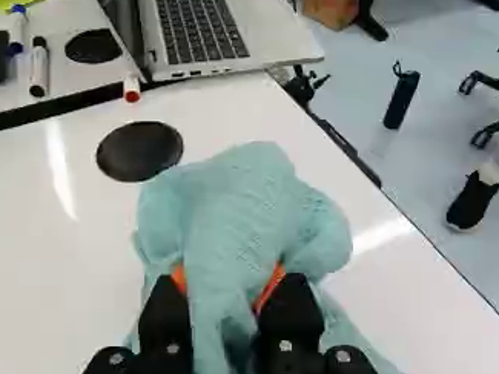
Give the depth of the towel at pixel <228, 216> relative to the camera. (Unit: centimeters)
about 13.2 centimeters
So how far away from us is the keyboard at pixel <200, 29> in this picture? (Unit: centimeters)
about 50.4 centimeters
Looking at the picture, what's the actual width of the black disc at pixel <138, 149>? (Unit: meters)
about 0.088 meters
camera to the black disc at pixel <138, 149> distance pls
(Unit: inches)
about 15.0 inches
